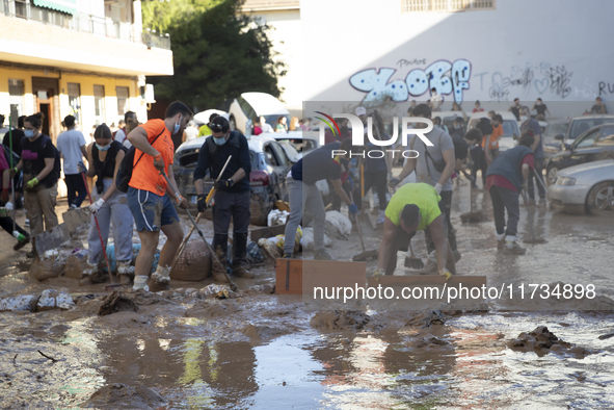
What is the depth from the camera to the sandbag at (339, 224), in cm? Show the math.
Edges: (325, 211), (350, 234)
Real size parallel to the image plane ≈ 32.3 cm
Size in the image = sqrt((350 - 325)^2 + (234 - 211)^2) = 34 px
Focal length ≈ 1310 px
Depth = focal length * real size / size in the image = 1310 * 32.3 / 34 = 1244.5 cm
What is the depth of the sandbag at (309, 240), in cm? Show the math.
Edges: (300, 241), (332, 241)
Real size parallel to the image plane ≈ 32.6 cm
Size in the image = 332 - 300 = 32 px
Depth = focal length * real size / size in the image = 1310 * 32.6 / 32 = 1334.6 cm
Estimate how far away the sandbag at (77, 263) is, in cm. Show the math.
Edges: (75, 249), (75, 278)
Real size parallel to the image plane ≈ 34.6 cm
Size in the image = 278 - 249 = 29 px
Depth = focal length * real size / size in the image = 1310 * 34.6 / 29 = 1563.0 cm
